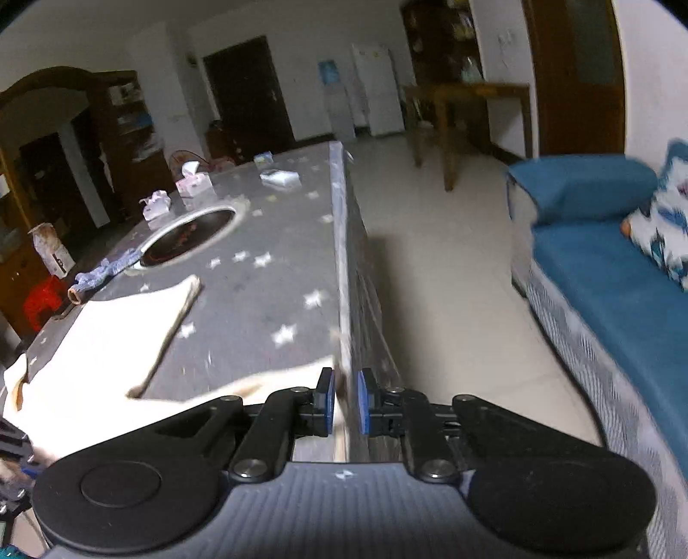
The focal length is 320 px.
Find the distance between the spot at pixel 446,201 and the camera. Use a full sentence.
The spot at pixel 446,201 sits 2052 millimetres from the camera.
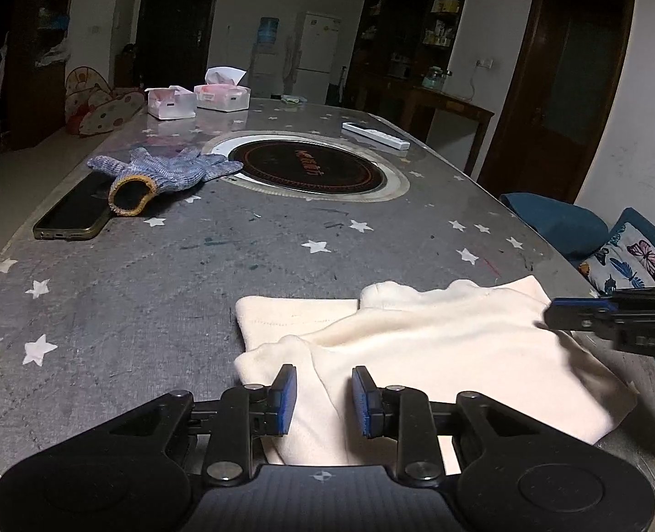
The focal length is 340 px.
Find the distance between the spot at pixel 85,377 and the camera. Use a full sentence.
The spot at pixel 85,377 sits 148 millimetres from the camera.
